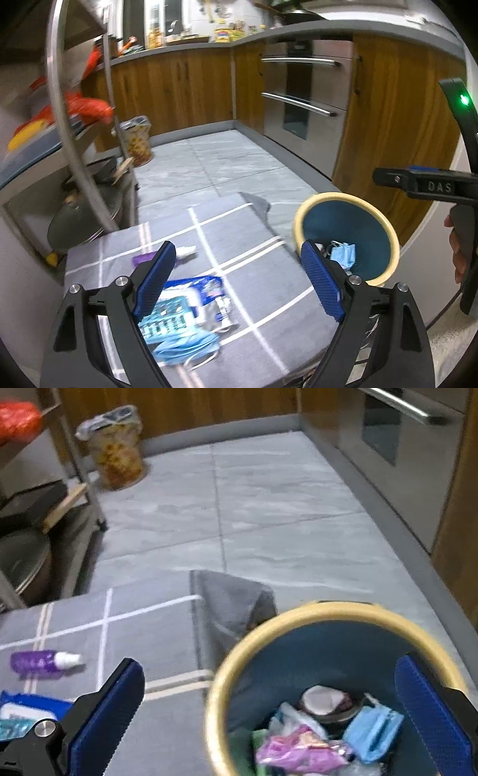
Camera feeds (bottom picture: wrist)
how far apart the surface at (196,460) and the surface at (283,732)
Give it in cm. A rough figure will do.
121 cm
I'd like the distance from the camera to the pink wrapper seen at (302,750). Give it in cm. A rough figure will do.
33 cm
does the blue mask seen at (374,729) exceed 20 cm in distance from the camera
Yep
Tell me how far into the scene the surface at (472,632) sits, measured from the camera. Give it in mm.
475 mm
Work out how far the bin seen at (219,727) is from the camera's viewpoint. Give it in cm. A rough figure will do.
28 cm
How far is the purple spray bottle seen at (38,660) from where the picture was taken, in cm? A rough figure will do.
36 cm
